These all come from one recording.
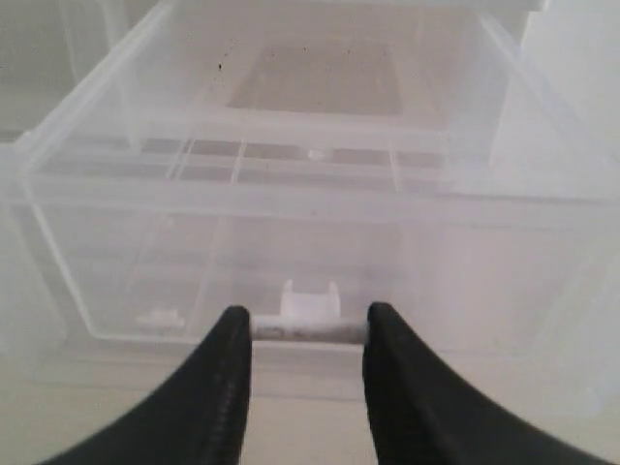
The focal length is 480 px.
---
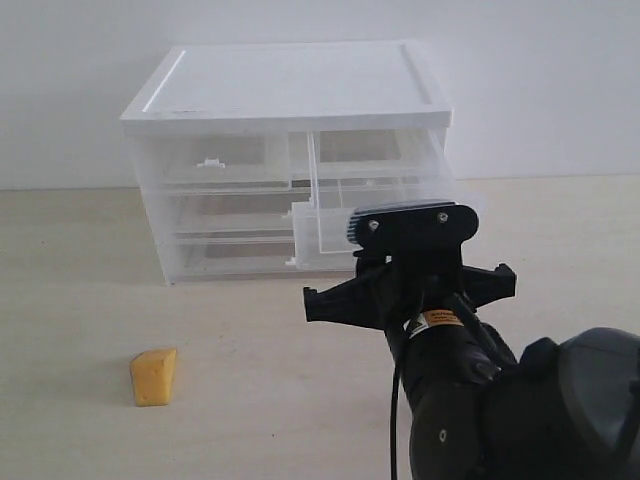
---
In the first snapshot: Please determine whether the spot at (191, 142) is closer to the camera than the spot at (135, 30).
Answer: No
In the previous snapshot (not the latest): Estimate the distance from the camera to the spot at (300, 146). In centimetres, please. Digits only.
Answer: 24.8
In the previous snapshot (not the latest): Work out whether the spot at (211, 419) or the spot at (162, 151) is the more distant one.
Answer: spot at (162, 151)
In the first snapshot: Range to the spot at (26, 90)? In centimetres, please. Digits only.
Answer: 23.4
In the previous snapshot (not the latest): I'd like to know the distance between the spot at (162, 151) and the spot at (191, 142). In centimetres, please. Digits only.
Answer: 1.7
